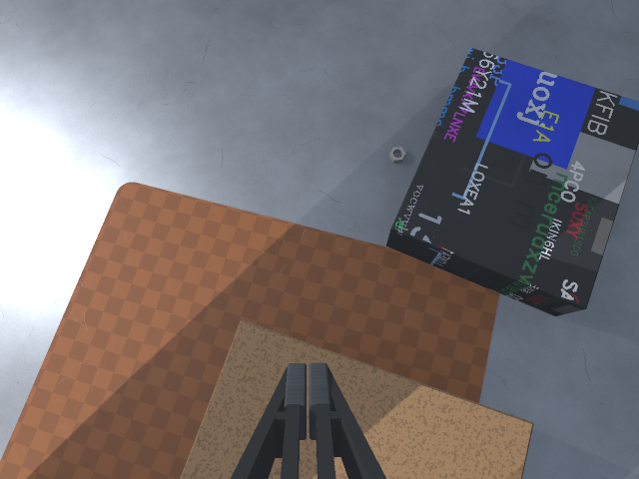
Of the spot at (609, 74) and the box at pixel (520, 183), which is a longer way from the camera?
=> The spot at (609, 74)
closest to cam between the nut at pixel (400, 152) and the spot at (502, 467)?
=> The spot at (502, 467)
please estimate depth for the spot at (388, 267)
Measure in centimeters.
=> Roughly 28.6 cm
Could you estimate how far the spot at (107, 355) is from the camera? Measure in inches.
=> Roughly 11.2 in
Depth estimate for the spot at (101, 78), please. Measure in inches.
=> Roughly 13.5 in
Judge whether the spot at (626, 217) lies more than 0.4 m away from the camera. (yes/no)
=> No
